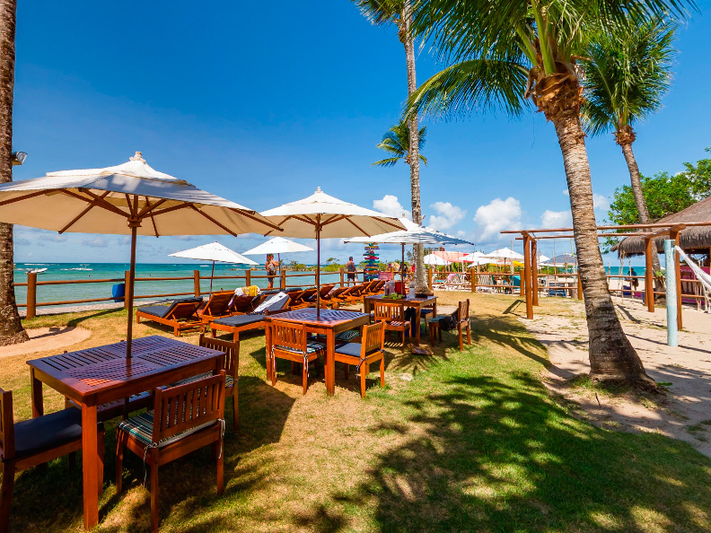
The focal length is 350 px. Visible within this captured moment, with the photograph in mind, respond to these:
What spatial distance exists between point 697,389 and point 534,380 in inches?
73.8

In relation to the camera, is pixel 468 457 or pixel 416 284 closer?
pixel 468 457

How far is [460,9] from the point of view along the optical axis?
4.04 m

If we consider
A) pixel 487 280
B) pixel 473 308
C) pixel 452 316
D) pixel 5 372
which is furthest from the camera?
pixel 487 280

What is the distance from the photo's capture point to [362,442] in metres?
3.37

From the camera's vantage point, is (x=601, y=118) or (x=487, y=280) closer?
(x=601, y=118)

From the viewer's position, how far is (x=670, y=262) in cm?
664

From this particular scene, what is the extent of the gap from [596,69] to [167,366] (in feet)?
47.0

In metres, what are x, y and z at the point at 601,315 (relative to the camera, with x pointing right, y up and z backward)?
(3.29, -0.65, -4.67)

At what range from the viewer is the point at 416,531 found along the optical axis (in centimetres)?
226

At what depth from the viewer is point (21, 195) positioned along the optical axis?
2964 millimetres

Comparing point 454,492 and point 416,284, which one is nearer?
point 454,492

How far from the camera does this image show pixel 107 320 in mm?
8435

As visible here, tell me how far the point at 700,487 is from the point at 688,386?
2.69 meters

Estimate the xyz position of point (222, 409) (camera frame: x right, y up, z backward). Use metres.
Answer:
(-0.97, -1.04, -2.60)

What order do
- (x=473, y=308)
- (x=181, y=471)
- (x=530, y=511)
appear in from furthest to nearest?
(x=473, y=308), (x=181, y=471), (x=530, y=511)

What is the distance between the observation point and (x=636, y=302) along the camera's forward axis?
1347 centimetres

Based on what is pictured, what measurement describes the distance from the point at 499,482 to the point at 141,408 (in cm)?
312

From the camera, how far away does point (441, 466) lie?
296 cm

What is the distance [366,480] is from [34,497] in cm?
235

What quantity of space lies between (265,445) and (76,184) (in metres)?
2.63

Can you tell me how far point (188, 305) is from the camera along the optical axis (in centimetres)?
789

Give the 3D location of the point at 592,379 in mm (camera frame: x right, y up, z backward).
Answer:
(3143, -1484, -4640)
